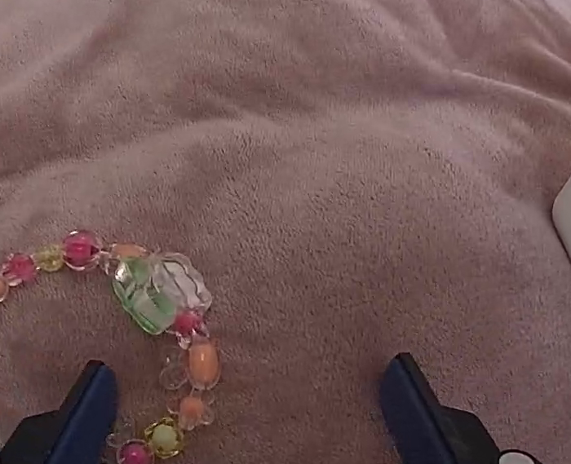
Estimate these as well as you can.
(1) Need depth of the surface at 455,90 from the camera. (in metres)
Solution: 0.197 metres.
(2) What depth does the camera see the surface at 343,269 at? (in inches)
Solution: 5.5 inches.
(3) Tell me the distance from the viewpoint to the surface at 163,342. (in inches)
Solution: 4.8 inches.
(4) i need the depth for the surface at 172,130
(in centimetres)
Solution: 17.0 centimetres.
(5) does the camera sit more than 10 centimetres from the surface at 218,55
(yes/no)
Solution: Yes.
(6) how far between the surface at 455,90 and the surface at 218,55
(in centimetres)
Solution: 9.9 centimetres.
